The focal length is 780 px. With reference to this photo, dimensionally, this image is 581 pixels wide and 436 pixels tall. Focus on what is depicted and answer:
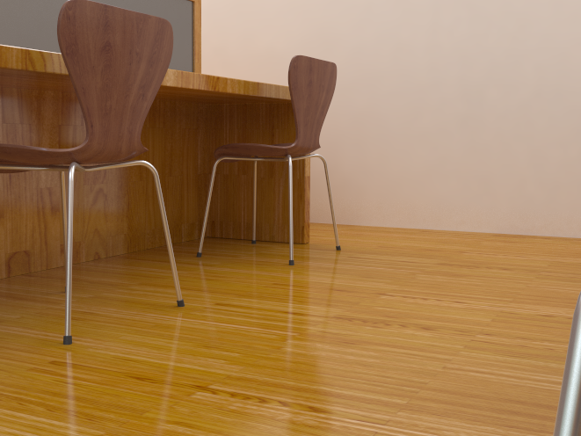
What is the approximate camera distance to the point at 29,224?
2.33 metres

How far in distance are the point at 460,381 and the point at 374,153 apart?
246 centimetres

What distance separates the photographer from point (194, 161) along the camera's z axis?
10.3 ft

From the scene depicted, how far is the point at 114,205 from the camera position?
8.86 feet

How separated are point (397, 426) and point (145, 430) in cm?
36

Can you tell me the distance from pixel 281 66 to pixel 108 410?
9.62 feet

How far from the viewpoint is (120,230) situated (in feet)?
8.99

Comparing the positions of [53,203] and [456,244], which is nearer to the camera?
[53,203]

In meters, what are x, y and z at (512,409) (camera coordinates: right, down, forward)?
(0.34, 0.29, 1.21)

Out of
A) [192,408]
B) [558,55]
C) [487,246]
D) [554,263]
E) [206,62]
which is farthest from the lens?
[206,62]

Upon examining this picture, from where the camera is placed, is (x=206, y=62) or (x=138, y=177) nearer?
(x=138, y=177)

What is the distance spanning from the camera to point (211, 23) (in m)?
4.05

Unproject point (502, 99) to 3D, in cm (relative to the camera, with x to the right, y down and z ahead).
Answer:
(93, -52, 345)

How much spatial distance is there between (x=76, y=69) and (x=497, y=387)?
99 centimetres

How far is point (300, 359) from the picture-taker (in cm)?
146

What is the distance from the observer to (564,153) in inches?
132

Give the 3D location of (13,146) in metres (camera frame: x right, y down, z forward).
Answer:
(-0.57, -0.15, 1.58)

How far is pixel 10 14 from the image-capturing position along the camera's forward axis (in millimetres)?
2282

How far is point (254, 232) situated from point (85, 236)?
0.73m

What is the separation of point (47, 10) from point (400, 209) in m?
1.91

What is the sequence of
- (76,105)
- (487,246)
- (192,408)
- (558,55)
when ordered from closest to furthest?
1. (192,408)
2. (76,105)
3. (487,246)
4. (558,55)

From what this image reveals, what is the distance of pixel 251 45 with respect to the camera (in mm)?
3957

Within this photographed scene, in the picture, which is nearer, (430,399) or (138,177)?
(430,399)
